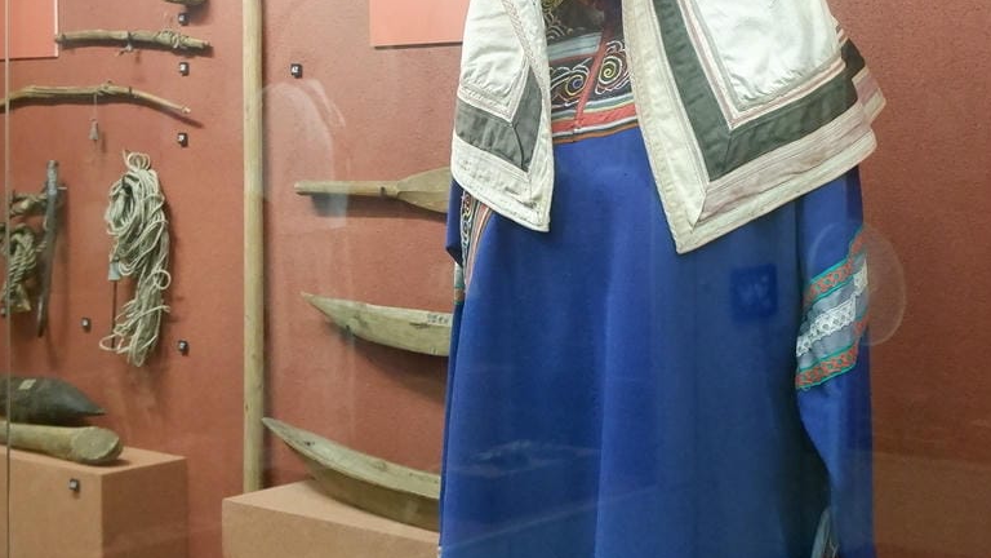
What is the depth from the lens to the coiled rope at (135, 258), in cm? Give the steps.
Edges: (142, 153), (134, 366)
Actual size parallel to the image plane ≈ 33.3 cm
Apparent size = sqrt((142 - 134)^2 + (366 - 153)^2) = 213 px
Focal length ≈ 1580 px
Distance = focal length * actual size / apparent size = 1580 * 33.3 / 213 = 247.0 cm
